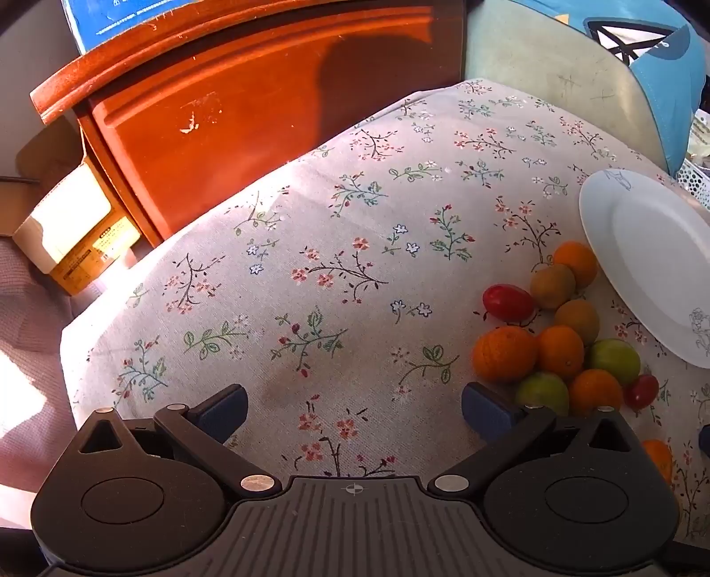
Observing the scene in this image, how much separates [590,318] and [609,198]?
146mm

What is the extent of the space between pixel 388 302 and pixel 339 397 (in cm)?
6.2

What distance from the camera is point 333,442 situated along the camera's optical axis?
148mm

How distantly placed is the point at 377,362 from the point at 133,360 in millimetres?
155

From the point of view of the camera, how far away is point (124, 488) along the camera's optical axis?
49 millimetres

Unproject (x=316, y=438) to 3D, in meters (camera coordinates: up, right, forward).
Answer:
(-0.063, -0.019, 0.150)

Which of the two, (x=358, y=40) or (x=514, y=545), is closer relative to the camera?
(x=514, y=545)

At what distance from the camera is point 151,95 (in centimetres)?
16.4

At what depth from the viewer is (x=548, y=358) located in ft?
0.458

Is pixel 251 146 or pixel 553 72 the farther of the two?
pixel 553 72

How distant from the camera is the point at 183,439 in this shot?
74 millimetres

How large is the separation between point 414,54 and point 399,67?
29 millimetres

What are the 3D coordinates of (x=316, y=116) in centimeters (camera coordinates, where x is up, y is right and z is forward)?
(17.9, -3.7, 27.3)

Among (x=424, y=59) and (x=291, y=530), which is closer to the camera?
(x=291, y=530)

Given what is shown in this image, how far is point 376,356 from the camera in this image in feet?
0.563

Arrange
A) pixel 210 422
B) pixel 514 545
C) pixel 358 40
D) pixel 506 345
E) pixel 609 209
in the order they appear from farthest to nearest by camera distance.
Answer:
pixel 358 40
pixel 609 209
pixel 506 345
pixel 210 422
pixel 514 545

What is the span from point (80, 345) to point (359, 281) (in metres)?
0.216

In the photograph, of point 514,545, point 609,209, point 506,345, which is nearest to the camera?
point 514,545

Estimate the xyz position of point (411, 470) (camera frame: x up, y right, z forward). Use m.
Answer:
(-0.075, 0.025, 0.137)

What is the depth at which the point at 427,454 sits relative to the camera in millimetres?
141

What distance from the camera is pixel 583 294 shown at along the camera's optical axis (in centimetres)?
18.0

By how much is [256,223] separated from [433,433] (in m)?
0.188

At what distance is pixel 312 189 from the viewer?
25.2cm
